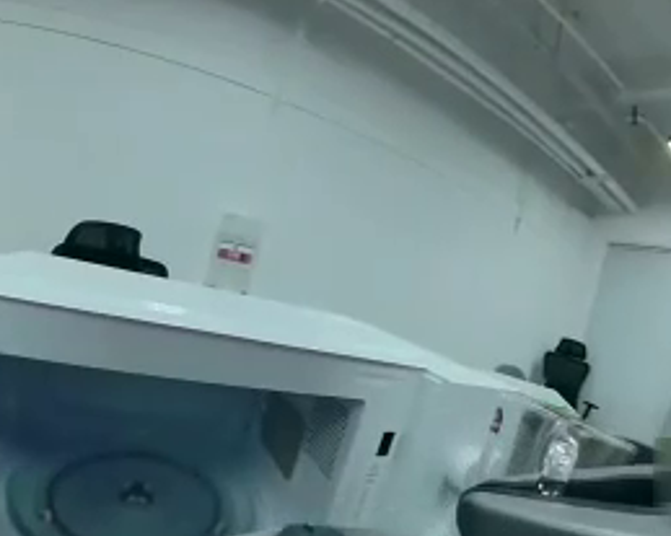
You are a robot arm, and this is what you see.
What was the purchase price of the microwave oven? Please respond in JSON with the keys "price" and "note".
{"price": null, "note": "The purchase price cannot be determined from the photo."}
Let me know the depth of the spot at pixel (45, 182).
Depth: 6.2 feet.
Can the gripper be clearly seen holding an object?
No, the photo does not clearly show the gripper holding any object.
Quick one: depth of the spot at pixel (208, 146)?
Around 7.6 feet.
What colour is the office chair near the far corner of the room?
Black
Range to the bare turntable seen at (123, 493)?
Depth: 1.0 feet.
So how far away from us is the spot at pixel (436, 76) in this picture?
About 10.2 feet.
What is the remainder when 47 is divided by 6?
The remainder when 47 is divided by 6 is 5.
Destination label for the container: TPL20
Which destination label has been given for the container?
TPL20
